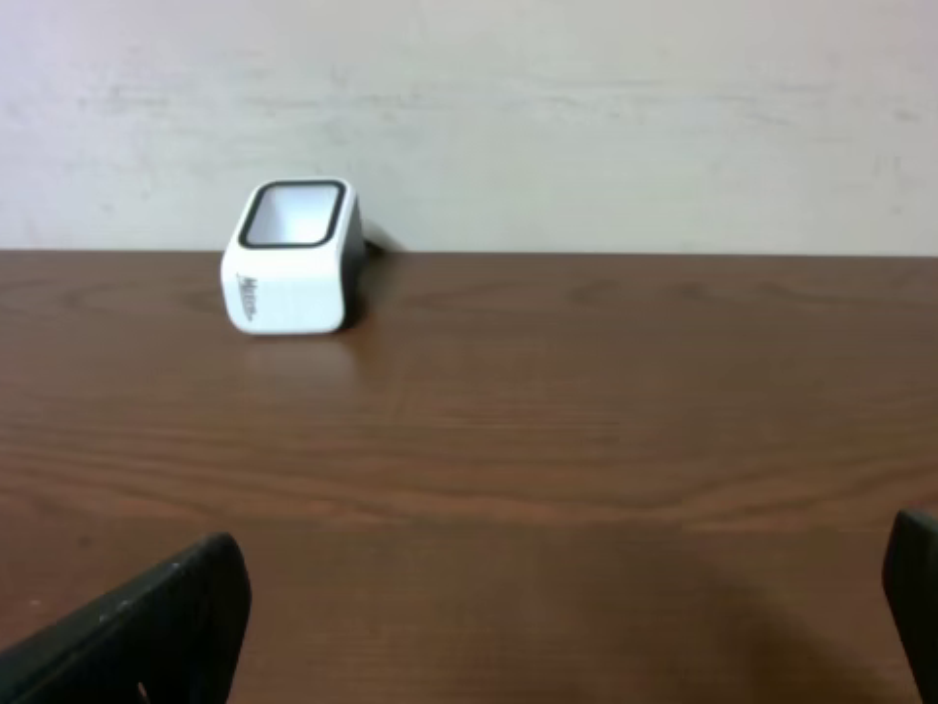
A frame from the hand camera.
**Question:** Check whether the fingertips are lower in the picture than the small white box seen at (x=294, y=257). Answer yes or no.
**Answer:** Yes.

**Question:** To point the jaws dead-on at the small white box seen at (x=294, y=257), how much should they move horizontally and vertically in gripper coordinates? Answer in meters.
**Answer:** Move the gripper 0.188m to the left and 0.057m down.

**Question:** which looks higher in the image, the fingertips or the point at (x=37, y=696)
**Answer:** In the image, the fingertips appear higher than the point at (x=37, y=696).

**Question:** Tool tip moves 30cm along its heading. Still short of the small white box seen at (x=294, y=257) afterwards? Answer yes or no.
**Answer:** yes

